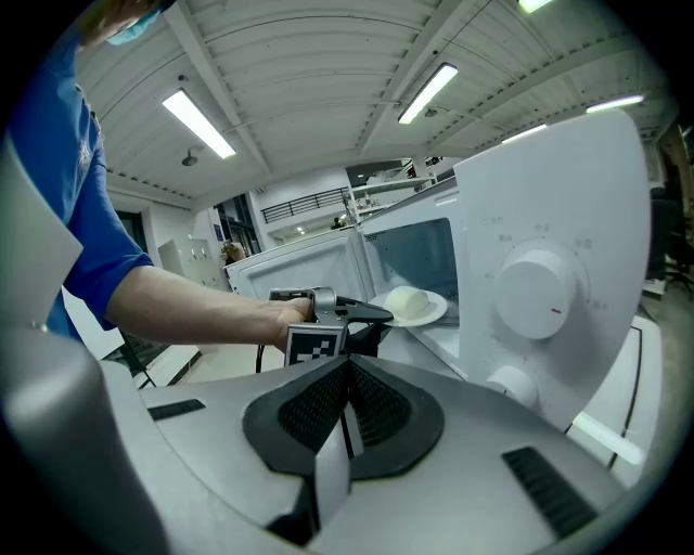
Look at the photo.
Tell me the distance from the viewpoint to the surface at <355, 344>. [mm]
225

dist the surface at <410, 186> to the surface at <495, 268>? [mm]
3867

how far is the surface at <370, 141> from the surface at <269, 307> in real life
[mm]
3411

